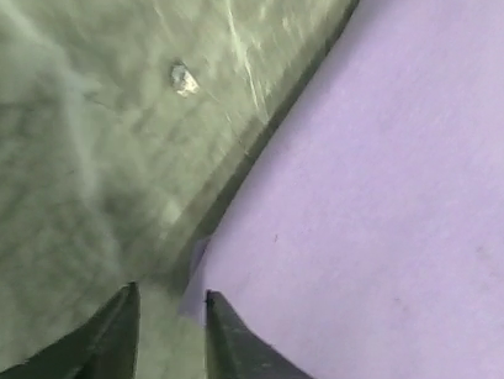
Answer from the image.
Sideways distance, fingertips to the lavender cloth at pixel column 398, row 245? right by 3.9 in
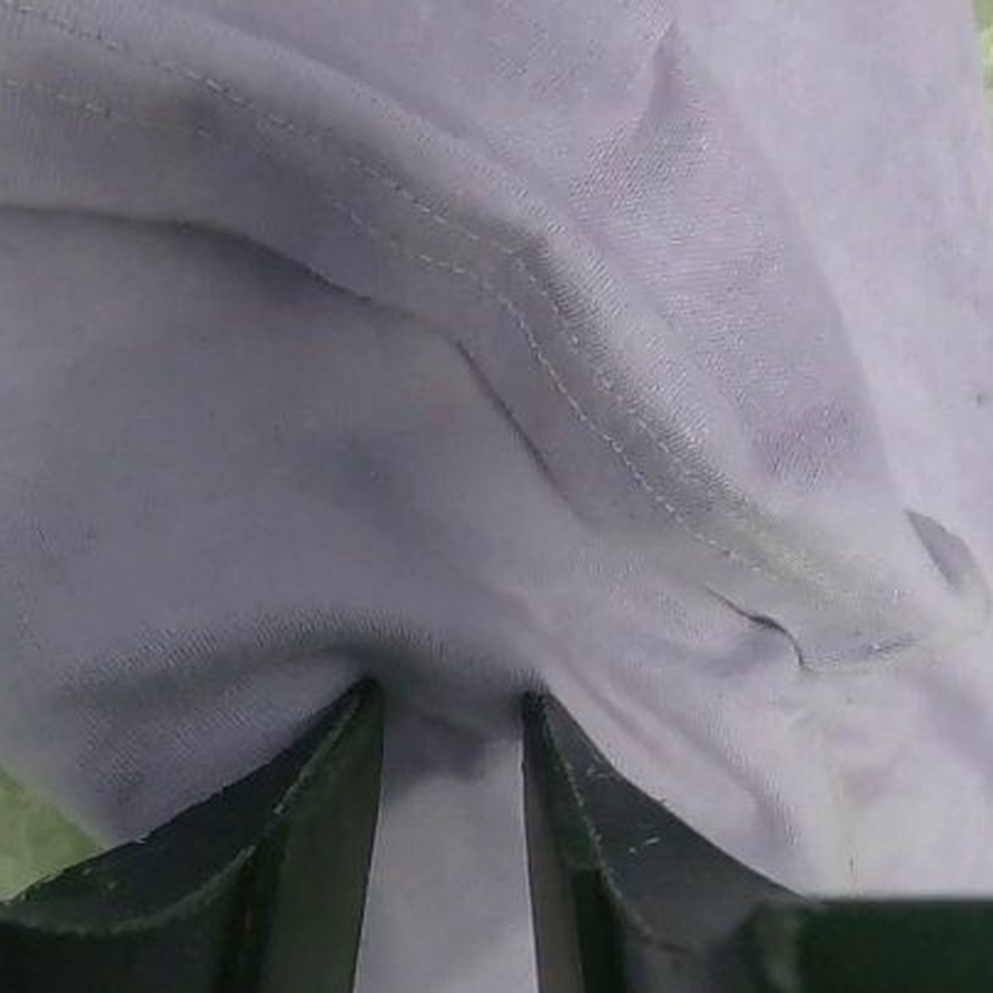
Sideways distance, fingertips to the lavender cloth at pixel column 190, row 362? left by 1.3 in
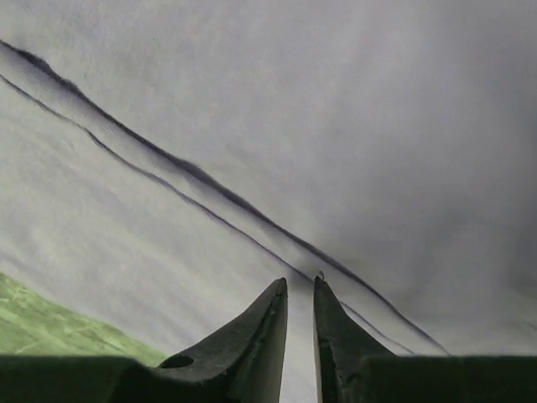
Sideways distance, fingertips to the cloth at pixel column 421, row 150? right by 1.5 in
